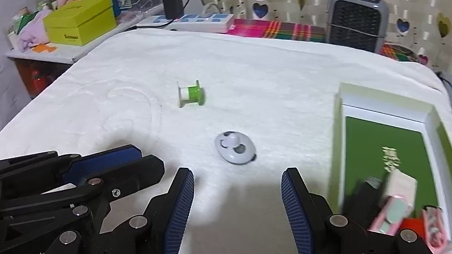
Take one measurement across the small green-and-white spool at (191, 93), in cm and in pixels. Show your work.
True span ~ 3.6 cm
Endpoints: (178, 95), (205, 92)
Apparent span = sqrt((205 - 178)**2 + (95 - 92)**2) = 27 px
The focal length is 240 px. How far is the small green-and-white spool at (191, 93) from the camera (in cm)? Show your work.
Distance from the camera = focal length * true span / apparent span = 240 * 3.6 / 27 = 32.0 cm
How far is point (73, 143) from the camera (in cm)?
27.4
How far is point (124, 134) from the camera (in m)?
0.286
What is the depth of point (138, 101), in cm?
33.5
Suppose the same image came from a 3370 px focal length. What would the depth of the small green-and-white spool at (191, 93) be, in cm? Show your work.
Distance from the camera = focal length * true span / apparent span = 3370 * 3.6 / 27 = 449.3 cm
